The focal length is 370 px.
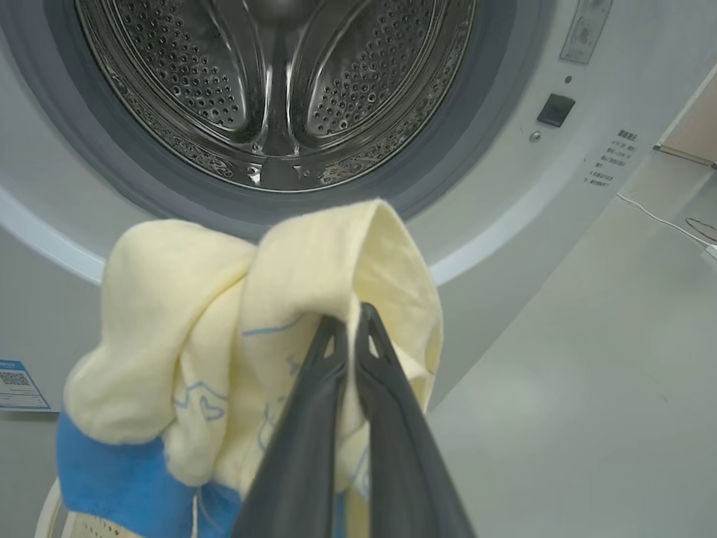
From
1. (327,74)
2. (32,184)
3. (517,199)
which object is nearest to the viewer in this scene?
(32,184)

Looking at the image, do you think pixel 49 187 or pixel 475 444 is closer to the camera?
pixel 49 187

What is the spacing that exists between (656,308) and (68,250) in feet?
4.681

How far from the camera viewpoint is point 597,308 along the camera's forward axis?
3.395 ft

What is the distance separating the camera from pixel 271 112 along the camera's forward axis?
60.5cm

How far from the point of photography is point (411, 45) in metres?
0.582

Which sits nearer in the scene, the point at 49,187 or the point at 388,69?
the point at 49,187

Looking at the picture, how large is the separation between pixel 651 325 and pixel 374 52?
41.78 inches

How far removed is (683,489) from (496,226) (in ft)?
2.341

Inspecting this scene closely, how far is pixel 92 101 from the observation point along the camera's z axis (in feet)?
0.801

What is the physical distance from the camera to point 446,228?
0.351 m

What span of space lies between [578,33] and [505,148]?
8.8cm

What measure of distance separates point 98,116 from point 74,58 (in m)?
0.036

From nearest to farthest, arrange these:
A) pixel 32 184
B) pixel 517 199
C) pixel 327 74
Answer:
pixel 32 184 → pixel 517 199 → pixel 327 74

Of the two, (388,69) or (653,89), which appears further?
(388,69)

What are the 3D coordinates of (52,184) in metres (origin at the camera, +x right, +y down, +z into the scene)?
(-0.231, -0.064, 0.265)

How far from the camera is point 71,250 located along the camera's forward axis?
29.3 centimetres

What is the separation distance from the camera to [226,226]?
0.315m

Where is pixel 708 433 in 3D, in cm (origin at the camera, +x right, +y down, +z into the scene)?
(77.7, 36.3, 76.9)

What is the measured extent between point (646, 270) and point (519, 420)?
40.06 inches

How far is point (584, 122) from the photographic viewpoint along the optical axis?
29.3 cm

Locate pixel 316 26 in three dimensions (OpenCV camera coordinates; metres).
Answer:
(-0.063, -0.357, 0.542)

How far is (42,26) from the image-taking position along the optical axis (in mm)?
205
